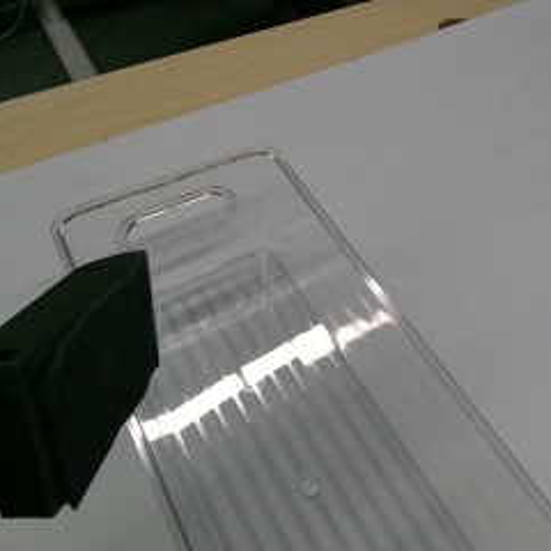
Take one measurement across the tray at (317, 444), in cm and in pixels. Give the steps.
Actual size ~ 14.4 cm
Edge pixels: (163, 504), (403, 319)
Size in the image = sqrt((403 - 163)**2 + (504 - 319)**2) = 303 px
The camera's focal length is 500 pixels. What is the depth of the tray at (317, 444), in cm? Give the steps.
Distance from the camera = focal length * actual size / size in the image = 500 * 14.4 / 303 = 23.8 cm
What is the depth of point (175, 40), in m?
1.454
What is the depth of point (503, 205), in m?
0.325
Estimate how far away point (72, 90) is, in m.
0.378
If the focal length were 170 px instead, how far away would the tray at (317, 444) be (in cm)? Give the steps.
Distance from the camera = focal length * actual size / size in the image = 170 * 14.4 / 303 = 8.1 cm
